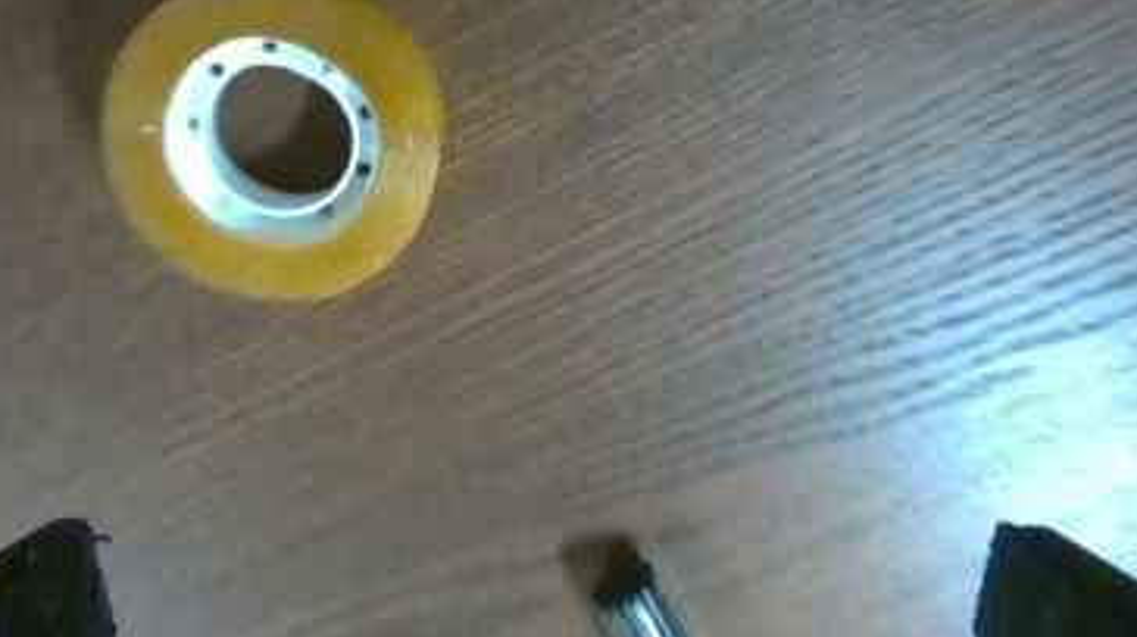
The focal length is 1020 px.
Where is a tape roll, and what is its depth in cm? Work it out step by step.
Position in the image: (273, 241)
Endpoints: (104, 135), (441, 135)
Span in the image = 441 - 104 = 337 px
Actual span ≈ 5.6 cm
Depth = focal length * actual span / span in the image = 1020 * 5.6 / 337 = 16.9 cm
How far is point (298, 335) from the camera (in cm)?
19.9
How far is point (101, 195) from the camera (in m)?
0.189
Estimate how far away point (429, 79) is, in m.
0.171
